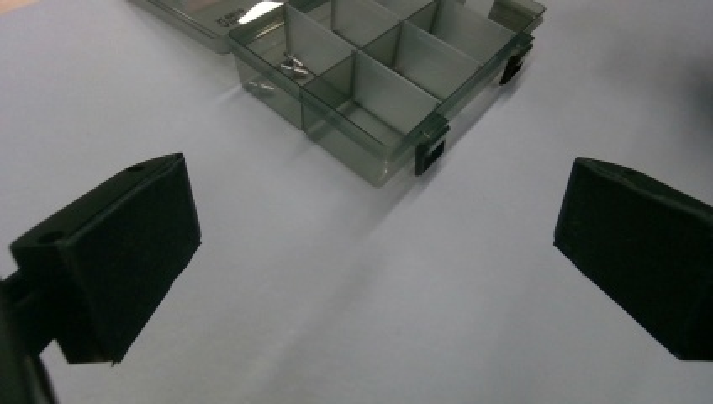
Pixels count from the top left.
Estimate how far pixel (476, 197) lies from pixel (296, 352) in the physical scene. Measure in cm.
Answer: 13.9 cm
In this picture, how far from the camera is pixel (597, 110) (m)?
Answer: 0.286 m
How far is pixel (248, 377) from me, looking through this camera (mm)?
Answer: 163 mm
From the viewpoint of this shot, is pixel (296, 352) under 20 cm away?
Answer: Yes
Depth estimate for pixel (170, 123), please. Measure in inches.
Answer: 9.1 in
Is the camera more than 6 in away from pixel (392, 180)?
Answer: Yes
